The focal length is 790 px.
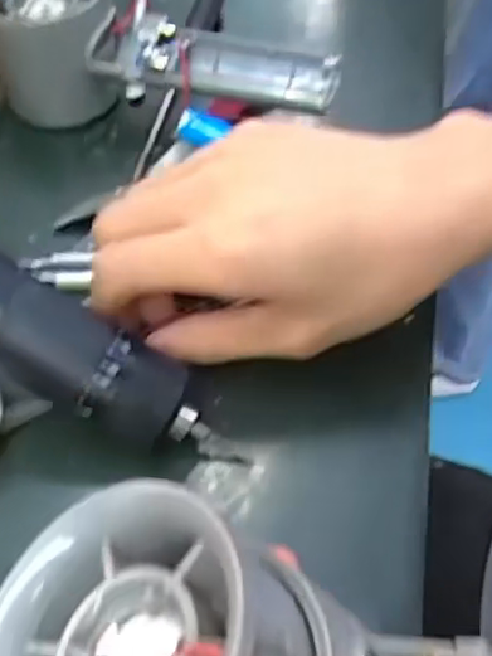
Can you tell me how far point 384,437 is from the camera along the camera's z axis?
0.958ft

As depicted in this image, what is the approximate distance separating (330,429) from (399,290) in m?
0.060

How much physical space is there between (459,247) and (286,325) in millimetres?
62

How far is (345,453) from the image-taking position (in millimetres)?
290

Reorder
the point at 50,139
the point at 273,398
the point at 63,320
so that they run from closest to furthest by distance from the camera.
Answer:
the point at 63,320, the point at 273,398, the point at 50,139

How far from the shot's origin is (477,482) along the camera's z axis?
0.500 metres

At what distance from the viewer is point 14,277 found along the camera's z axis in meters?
0.249

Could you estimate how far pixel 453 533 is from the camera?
18.23 inches

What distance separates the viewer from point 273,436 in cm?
29.1

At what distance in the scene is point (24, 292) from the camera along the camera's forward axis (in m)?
0.250

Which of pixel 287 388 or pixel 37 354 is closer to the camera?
pixel 37 354

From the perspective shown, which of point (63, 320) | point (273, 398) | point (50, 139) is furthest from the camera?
point (50, 139)

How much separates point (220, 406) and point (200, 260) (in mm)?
64

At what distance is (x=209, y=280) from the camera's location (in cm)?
25.3

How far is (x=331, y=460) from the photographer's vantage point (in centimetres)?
28.9

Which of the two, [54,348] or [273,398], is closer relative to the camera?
[54,348]

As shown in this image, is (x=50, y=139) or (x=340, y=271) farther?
(x=50, y=139)

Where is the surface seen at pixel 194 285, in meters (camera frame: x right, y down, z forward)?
(-0.017, -0.013, 0.257)

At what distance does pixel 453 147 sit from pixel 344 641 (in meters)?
0.181

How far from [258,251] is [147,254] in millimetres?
38

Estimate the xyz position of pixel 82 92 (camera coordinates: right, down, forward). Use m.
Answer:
(-0.074, -0.104, 0.364)

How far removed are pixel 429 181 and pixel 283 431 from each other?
0.101m

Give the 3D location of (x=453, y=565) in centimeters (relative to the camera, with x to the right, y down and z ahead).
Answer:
(12.0, 13.9, 45.1)
